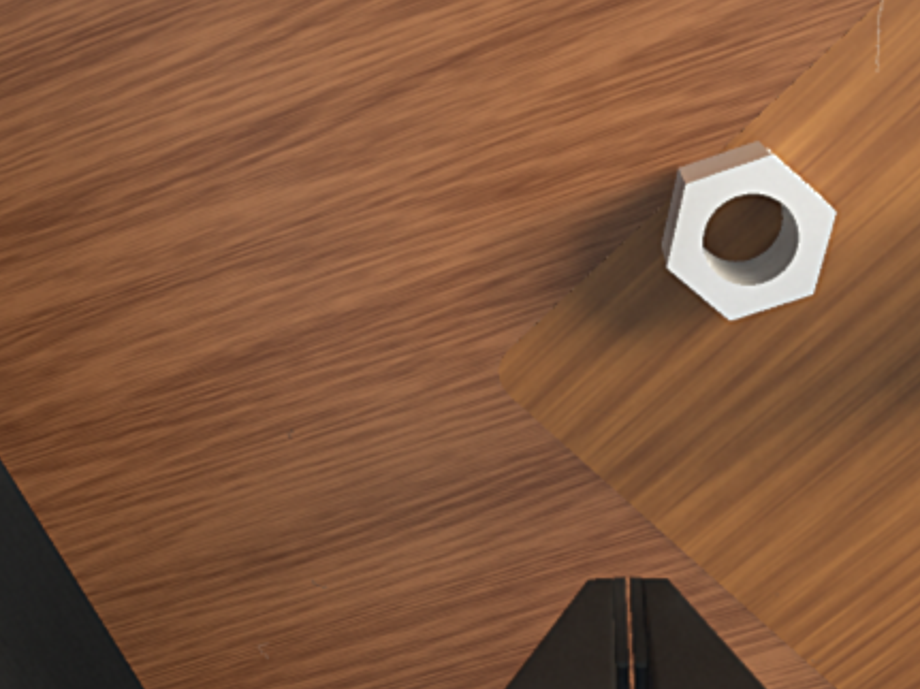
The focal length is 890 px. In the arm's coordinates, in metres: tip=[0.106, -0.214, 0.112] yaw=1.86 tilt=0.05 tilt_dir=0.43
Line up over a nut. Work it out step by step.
Nut: at (767, 269)
Where the gripper would land: (613, 347)
Offset right in the picture ≈ 0.040 m
Offset up in the picture ≈ 0.027 m
Picture right, in the arm's axes = (cos(yaw), sin(yaw)) = (cos(1.86), sin(1.86)) = (-0.285, 0.958)
Picture up, in the arm's axes = (-sin(yaw), cos(yaw)) = (-0.958, -0.285)
Move = offset right * picture right + offset up * picture up = 0.040 * (-0.285, 0.958) + 0.027 * (-0.958, -0.285) = (-0.037, 0.031) m
New position = tip + move = (0.106, -0.214) + (-0.037, 0.031) = (0.069, -0.183) m
Distance to move = sqrt((-0.037)^2 + 0.031^2) = 0.048 m
Lined up already (within 0.02 m)? 0.048 >= 0.02, so no
